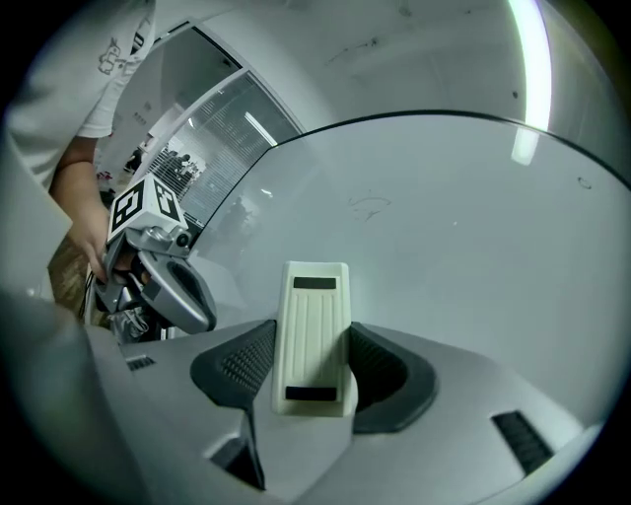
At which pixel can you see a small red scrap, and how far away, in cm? Not in view
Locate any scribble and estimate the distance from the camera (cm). (371, 205), 16.5cm
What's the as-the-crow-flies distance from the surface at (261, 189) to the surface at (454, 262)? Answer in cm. 44.6
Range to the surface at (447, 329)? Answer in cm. 7.8
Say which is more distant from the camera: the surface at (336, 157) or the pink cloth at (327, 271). Not in view
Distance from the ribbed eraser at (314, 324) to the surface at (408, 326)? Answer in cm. 7.2
